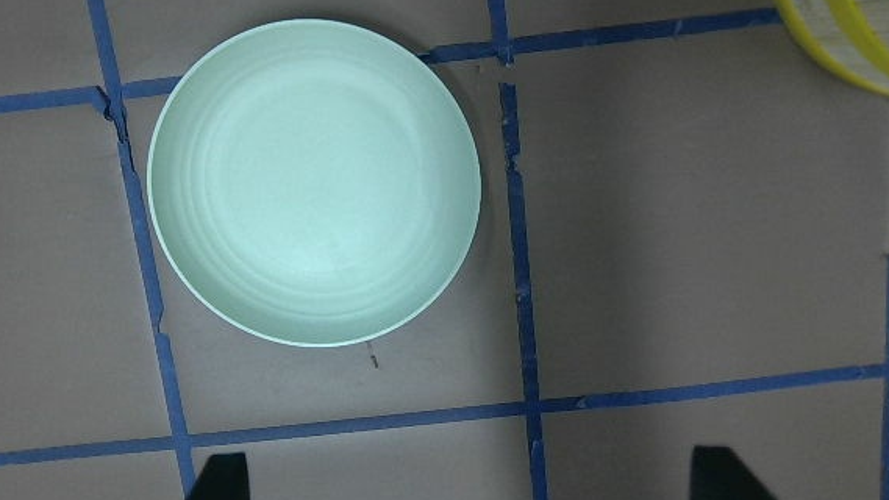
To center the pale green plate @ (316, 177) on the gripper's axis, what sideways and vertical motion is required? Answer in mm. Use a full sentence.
The sideways and vertical offset from the gripper's axis to the pale green plate @ (316, 177) is 73 millimetres left and 44 millimetres up.
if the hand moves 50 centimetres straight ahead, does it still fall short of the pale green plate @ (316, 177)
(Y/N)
N.
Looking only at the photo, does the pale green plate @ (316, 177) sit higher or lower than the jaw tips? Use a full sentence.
The pale green plate @ (316, 177) is higher in the photo.
